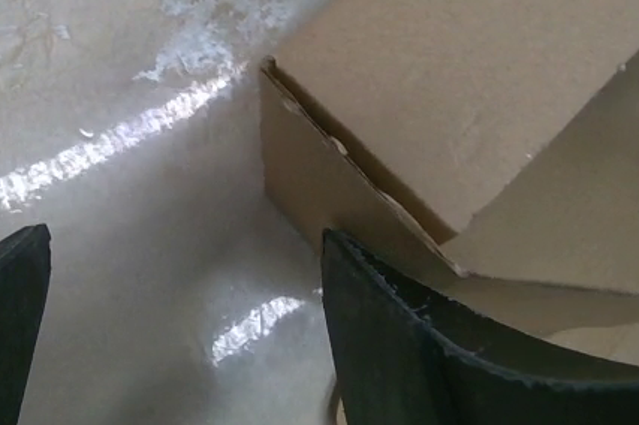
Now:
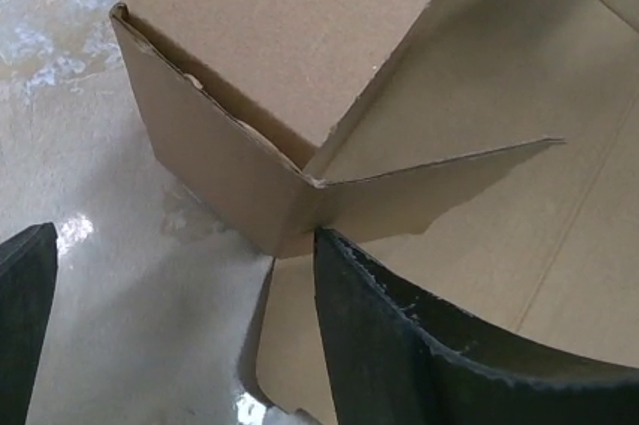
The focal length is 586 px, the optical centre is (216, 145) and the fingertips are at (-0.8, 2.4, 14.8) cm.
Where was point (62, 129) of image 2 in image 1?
[234, 147]
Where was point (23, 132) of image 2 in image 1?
[198, 146]
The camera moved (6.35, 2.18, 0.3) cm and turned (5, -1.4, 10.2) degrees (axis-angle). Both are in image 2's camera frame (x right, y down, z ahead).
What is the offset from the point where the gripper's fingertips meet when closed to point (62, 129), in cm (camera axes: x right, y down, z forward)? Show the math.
Same point in image 1: (234, 147)
Lens distortion: small
Corrected for the turn = (234, 147) rotated by (-5, 1.4, -10.2) degrees = (253, 194)
Shift in x = 253 - 62 = 191 px
Pixels from centre = 253 - 216 = 37 px
Depth = (focal length × move right - pixels from centre × move ahead) / shift = (586 × 6.35 - 37 × 0.3) / 191 = (3721.1 - 11.1) / 191 = 3710 / 191 = 19.4 cm
Right of the camera = (x - centre x) × depth / focal length = (62 - 216) × 19.4 / 586 = -5.1 cm
Down from the camera = (y - centre y) × depth / focal length = (129 - 145) × 19.4 / 586 = -0.5 cm
Offset = (right, down, depth) - fingertips = (-5.1, -0.5, 19.4) - (-0.8, 2.4, 14.8) = (-4.3, -2.9, 4.6) cm
If I closed now, would that point be between the fingertips? no
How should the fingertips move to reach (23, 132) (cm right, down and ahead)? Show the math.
Same point in image 1: (198, 146)
Lens distortion: small
Corrected for the turn = (198, 146) rotated by (-5, 1.4, -10.2) degrees = (217, 199)
Shift in x = 217 - 23 = 194 px
Pixels from centre = 217 - 216 = 1 px
Depth = (focal length × move right - pixels from centre × move ahead) / shift = (586 × 6.35 - 1 × 0.3) / 194 = (3721.1 - 0.3) / 194 = 3720.8 / 194 = 19.2 cm
Right of the camera = (x - centre x) × depth / focal length = (23 - 216) × 19.2 / 586 = -6.3 cm
Down from the camera = (y - centre y) × depth / focal length = (132 - 145) × 19.2 / 586 = -0.4 cm
Offset = (right, down, depth) - fingertips = (-6.3, -0.4, 19.2) - (-0.8, 2.4, 14.8) = (-5.5, -2.8, 4.4) cm
If I closed now, would that point be between the fingertips? no
